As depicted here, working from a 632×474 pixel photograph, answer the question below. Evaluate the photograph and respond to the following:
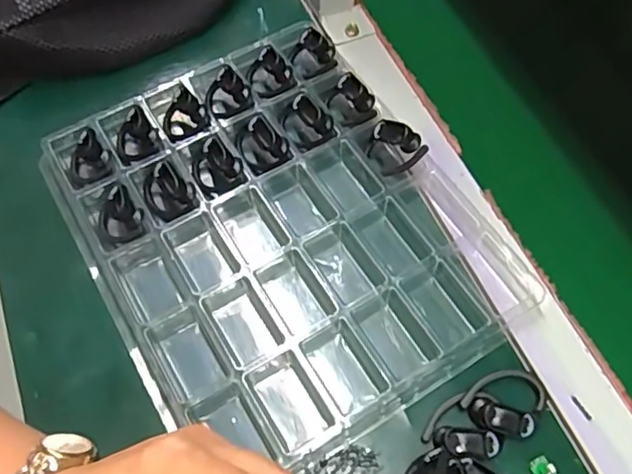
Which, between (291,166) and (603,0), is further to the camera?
(603,0)

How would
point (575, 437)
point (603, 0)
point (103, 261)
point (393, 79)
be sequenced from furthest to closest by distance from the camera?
point (603, 0) > point (393, 79) > point (103, 261) > point (575, 437)

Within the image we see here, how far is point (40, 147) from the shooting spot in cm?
44.8

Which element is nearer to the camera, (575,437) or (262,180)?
(575,437)

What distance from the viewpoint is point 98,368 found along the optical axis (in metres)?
0.38

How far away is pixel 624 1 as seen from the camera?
2.303 feet

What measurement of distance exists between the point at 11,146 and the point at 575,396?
0.44 metres

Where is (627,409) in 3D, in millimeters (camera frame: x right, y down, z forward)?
(190, 105, 352)

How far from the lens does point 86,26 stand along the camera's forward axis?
0.47 meters

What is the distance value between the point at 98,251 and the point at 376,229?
18.8 centimetres

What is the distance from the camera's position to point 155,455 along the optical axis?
0.23 m

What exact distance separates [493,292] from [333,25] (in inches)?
10.64

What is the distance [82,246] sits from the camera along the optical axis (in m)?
0.41

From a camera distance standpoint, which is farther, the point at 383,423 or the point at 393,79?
the point at 393,79

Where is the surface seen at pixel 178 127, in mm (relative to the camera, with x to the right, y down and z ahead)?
(-112, -89, 479)

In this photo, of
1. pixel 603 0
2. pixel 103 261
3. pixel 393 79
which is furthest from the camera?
pixel 603 0

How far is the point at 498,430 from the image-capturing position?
33.9cm

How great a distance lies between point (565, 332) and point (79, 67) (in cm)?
43.3

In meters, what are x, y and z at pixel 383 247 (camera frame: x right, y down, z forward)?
(0.049, 0.007, 0.418)

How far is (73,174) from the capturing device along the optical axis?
1.436ft

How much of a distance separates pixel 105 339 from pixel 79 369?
0.03m

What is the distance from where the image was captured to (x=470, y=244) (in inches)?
15.54

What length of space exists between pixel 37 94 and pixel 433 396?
39.6 cm
